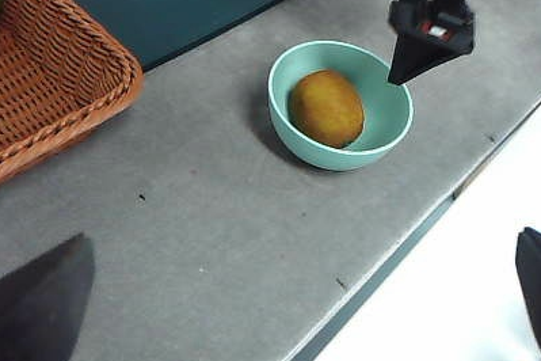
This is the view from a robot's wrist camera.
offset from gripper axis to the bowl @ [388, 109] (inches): right: 2.7 and down: 4.7
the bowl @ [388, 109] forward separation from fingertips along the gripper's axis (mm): 382
